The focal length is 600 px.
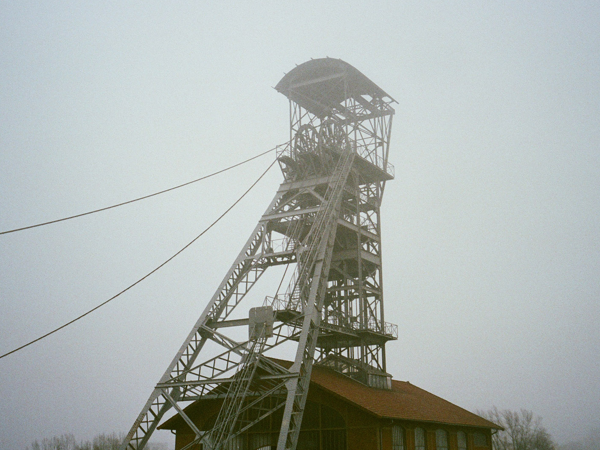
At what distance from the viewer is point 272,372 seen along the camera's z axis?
19880mm

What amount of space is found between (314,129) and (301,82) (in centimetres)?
265

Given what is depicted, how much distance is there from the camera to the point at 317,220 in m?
24.0

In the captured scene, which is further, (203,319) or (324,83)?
(324,83)

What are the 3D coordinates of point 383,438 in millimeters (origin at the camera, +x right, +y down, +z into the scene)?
(3008, 7659, 21243)

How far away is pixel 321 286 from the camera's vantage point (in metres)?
23.0

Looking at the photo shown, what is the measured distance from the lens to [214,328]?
2174cm

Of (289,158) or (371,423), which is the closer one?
(371,423)

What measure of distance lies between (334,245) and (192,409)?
9640 millimetres

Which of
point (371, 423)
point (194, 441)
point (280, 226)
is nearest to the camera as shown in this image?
point (194, 441)

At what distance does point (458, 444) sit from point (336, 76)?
58.9ft

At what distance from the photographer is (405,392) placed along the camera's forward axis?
27776 millimetres

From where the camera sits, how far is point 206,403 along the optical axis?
76.6 ft

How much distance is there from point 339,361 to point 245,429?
31.4 feet

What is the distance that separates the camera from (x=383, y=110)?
1207 inches

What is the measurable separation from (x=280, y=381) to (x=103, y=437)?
61943mm

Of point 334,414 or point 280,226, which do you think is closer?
point 334,414

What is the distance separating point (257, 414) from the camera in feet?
72.6

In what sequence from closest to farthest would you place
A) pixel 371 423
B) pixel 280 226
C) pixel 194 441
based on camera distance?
pixel 194 441 < pixel 371 423 < pixel 280 226

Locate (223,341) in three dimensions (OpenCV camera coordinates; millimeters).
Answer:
(-2626, 4034, 20649)

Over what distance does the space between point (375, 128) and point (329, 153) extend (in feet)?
14.3

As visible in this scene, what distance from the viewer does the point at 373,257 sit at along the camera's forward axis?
27.9m

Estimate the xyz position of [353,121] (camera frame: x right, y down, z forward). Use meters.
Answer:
(2.65, -5.13, 29.44)
